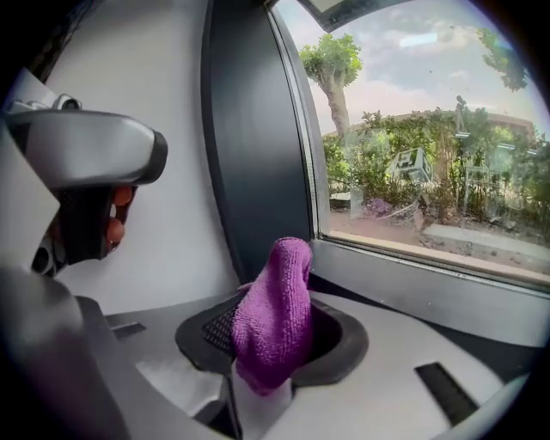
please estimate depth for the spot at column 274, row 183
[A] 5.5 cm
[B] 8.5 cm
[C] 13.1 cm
C

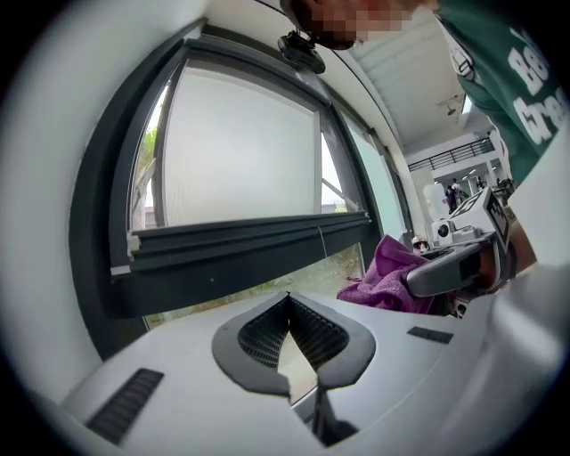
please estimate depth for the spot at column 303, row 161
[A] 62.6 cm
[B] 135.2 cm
A

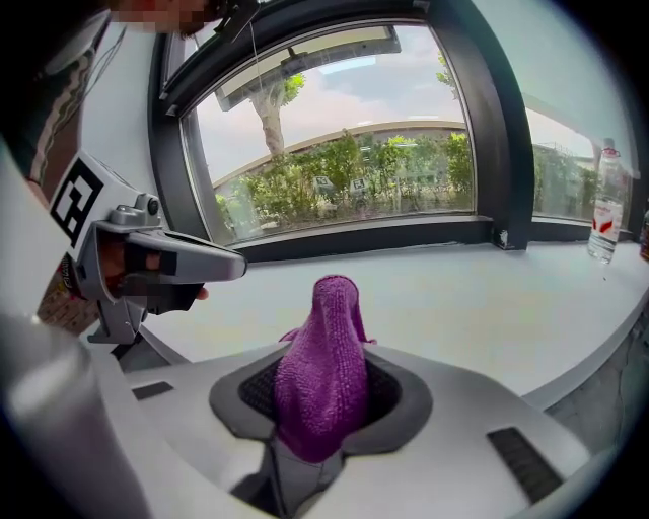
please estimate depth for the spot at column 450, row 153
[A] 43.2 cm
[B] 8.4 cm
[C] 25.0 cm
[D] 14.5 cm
C

